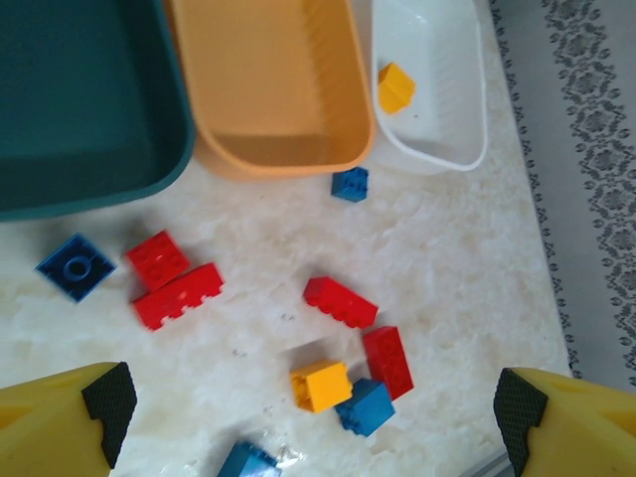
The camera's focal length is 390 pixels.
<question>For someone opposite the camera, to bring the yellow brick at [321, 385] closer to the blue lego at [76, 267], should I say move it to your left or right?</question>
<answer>right</answer>
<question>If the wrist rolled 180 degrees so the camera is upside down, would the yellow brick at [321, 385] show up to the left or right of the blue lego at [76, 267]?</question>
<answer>left</answer>
